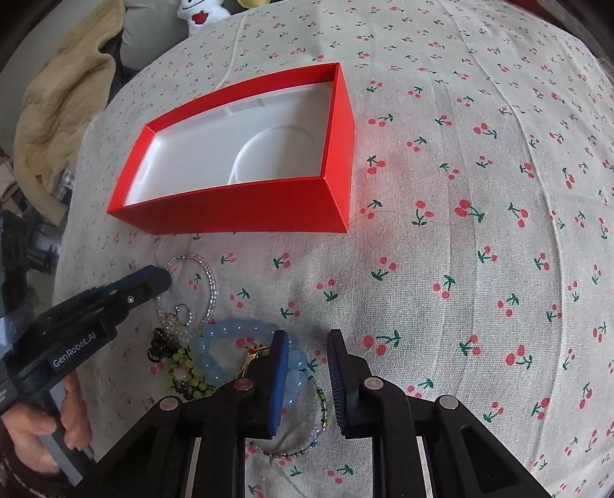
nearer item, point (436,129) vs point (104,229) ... point (436,129)
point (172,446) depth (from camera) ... 4.2 centimetres
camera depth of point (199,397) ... 13.0 centimetres
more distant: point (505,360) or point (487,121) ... point (487,121)
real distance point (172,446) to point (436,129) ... 21.1 centimetres
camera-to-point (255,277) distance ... 14.7 centimetres
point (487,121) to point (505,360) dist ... 16.2 centimetres
